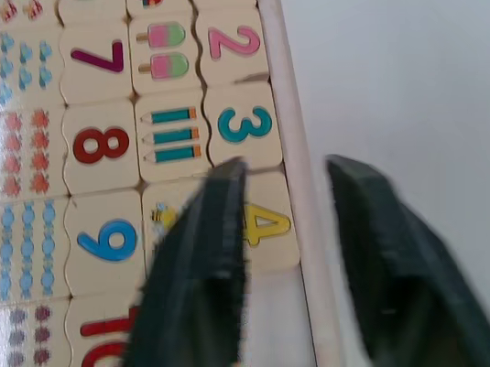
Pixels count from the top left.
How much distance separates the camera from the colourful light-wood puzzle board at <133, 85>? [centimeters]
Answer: about 14.1 cm
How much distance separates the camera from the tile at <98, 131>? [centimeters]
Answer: about 13.7 cm
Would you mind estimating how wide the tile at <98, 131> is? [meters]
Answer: about 0.026 m
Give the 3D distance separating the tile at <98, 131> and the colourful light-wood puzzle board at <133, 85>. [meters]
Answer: about 0.022 m
